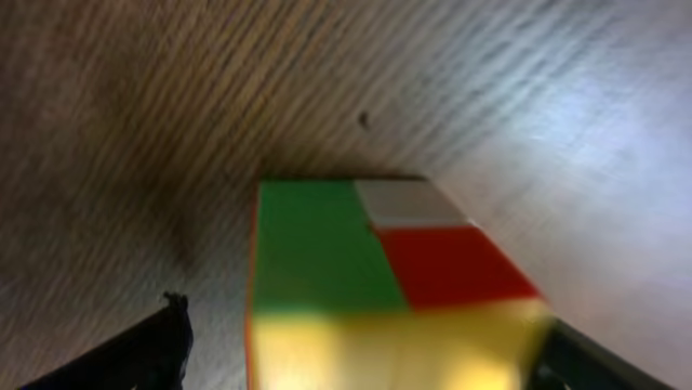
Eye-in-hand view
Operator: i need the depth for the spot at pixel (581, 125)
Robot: I'd say 99 mm.
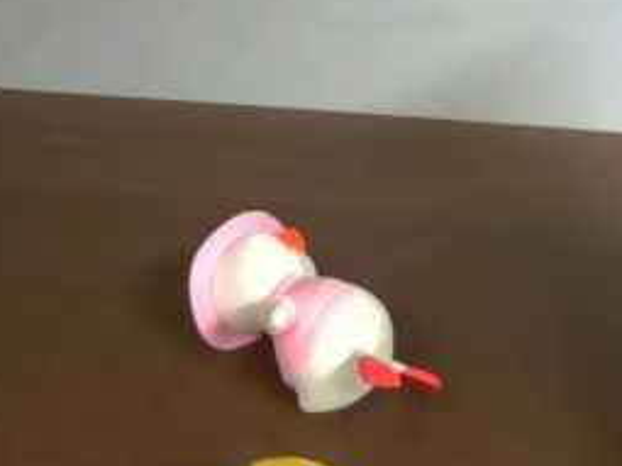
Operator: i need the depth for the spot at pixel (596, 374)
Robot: I'd say 375 mm.
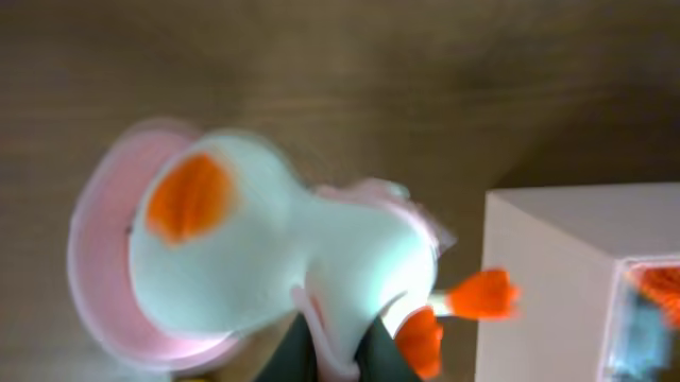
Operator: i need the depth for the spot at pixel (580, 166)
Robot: I'd say 207 mm.
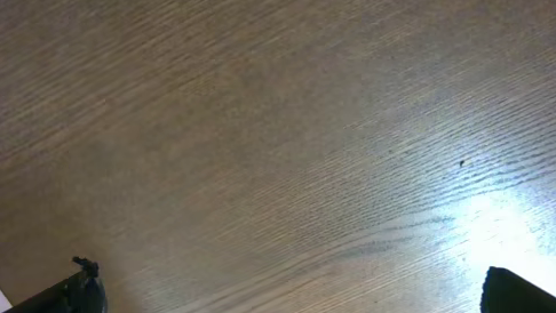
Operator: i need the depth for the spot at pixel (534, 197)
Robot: I'd say 260 mm.
